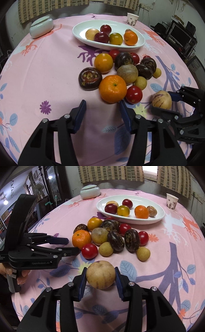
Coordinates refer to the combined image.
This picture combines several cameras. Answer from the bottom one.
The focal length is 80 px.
Question: Test: the red tomato located at (89, 250) width greater than 51 mm?
Answer: No.

Question: Which of the pale yellow striped fruit located at (100, 274) and the big orange located at (81, 239) is the camera farther from?
Answer: big orange

Question: Say how far the white lidded jar located at (89, 192) is from the red tomato located at (89, 250). Measure in millimeters. No need to be exact. Just the number.
Answer: 440

